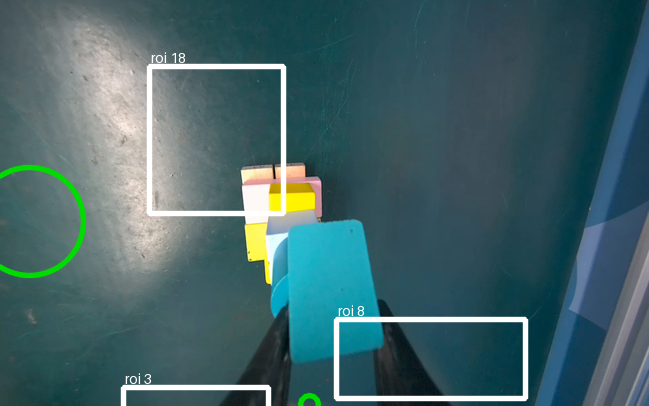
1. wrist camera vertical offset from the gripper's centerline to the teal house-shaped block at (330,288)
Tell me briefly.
Offset is 2.4 centimeters up.
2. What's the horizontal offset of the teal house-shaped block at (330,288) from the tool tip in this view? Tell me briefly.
Best guess: 0.2 centimeters right.
